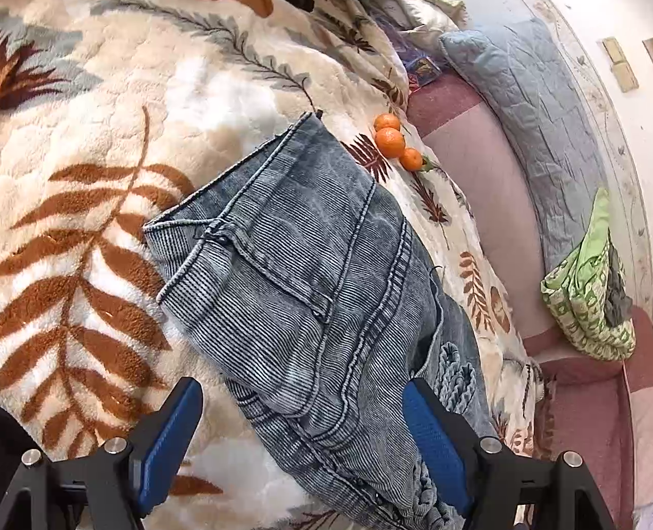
Say how far the pants at (323,300) is from the surface at (550,368). Reply in plain English. -> About 99.2 centimeters, straight-line.
How far back from the lens is the pants at (323,300)? Reply in plain English. -> It's roughly 14.5 centimeters from the lens.
Tell which is farther away: the surface at (526,399) or the leaf-print blanket at (60,234). Reply in plain English. -> The surface at (526,399) is further.
Camera distance of the surface at (517,234)? Reply in plain English. -> 65.8 centimeters.
Does the camera see the surface at (63,204) at a greater distance than the surface at (543,378)? -> no
